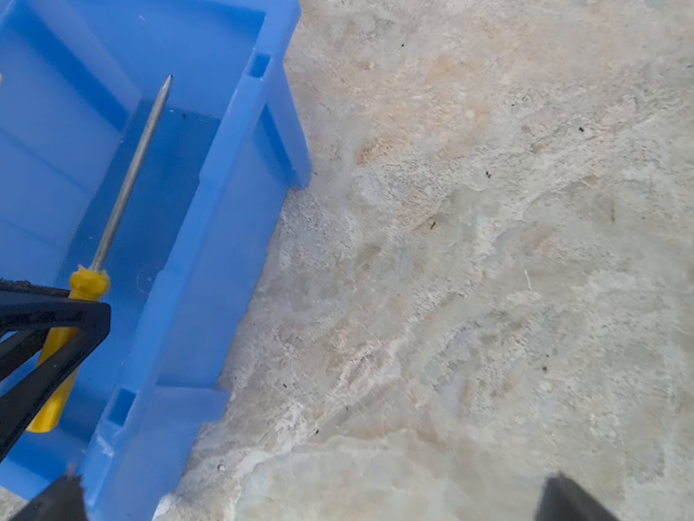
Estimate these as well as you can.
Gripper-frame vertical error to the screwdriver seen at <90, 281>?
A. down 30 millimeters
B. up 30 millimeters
A.
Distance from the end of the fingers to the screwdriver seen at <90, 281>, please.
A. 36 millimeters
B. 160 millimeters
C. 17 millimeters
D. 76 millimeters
B.
